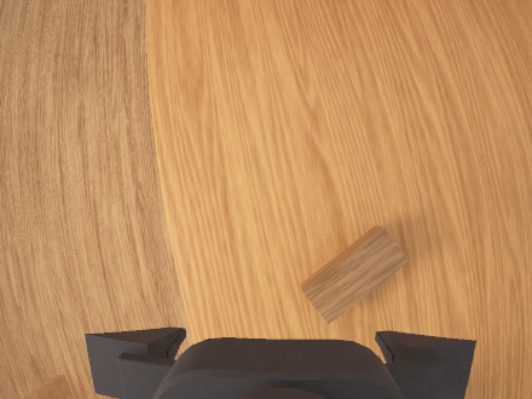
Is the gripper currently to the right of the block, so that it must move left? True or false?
false

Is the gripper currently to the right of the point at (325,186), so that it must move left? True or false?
false

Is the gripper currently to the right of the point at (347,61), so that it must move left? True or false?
false

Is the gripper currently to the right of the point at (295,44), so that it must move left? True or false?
false

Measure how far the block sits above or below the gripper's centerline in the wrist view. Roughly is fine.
14 millimeters up

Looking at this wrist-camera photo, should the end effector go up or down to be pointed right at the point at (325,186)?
up

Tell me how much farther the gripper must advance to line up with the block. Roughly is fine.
around 87 millimeters

